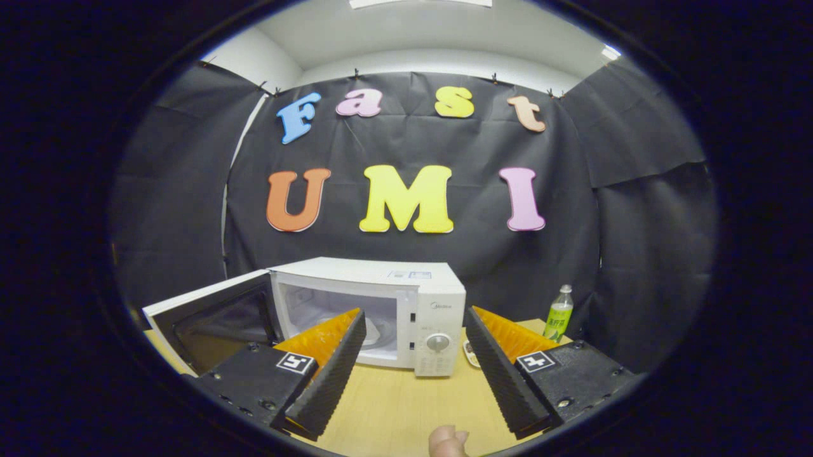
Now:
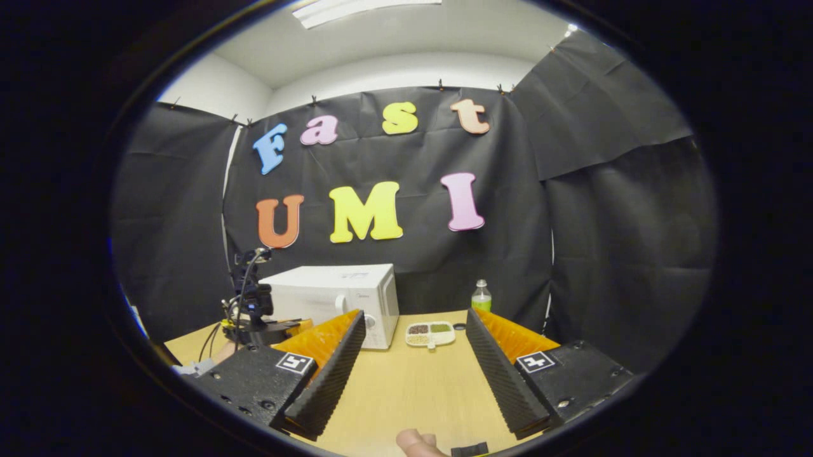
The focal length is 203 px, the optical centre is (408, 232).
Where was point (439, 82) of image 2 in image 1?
[493, 76]
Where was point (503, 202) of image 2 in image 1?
[559, 205]
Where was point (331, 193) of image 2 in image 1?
[368, 171]
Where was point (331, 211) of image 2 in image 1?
[364, 192]
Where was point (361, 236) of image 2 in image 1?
[400, 226]
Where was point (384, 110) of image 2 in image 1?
[437, 92]
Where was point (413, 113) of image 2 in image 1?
[468, 99]
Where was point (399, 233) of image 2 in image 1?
[448, 227]
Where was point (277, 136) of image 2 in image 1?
[307, 104]
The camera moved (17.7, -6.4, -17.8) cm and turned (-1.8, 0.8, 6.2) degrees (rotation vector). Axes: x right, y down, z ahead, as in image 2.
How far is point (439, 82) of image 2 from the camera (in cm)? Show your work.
Match in image 1: (493, 76)
Lens distortion: too large to triangulate
Depth by eye ≈ 93.6 cm
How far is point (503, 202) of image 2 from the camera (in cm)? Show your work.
Match in image 1: (559, 205)
Lens distortion: too large to triangulate
Depth by eye ≈ 88.6 cm
